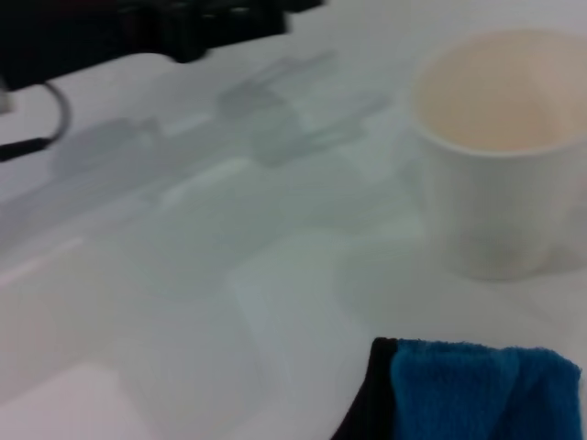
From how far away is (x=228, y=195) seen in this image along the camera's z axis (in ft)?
1.06

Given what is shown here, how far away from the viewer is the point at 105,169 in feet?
1.16

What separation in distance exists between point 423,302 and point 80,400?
0.16m

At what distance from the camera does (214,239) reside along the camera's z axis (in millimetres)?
303

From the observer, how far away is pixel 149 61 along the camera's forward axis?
41.8 centimetres

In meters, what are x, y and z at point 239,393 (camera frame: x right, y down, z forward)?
(-0.026, 0.076, 0.246)

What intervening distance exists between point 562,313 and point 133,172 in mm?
252

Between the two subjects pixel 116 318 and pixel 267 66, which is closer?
pixel 116 318

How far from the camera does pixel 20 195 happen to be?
1.162 feet

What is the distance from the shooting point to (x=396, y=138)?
32.8cm

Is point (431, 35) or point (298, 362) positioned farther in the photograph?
point (431, 35)

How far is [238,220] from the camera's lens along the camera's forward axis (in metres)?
0.31

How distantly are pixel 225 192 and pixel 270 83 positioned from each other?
0.10 m

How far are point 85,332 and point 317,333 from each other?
117 mm

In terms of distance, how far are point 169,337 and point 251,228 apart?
7.2 centimetres

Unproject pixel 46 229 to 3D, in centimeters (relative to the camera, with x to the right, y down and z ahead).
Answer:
(-14.9, 0.5, 33.1)

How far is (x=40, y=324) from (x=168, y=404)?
89 mm

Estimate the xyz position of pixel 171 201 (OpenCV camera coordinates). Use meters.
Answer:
(-0.075, -0.012, 0.327)

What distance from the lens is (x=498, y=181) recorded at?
19.8cm

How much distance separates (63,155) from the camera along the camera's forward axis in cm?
37.1

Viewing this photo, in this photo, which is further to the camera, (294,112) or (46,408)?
(294,112)
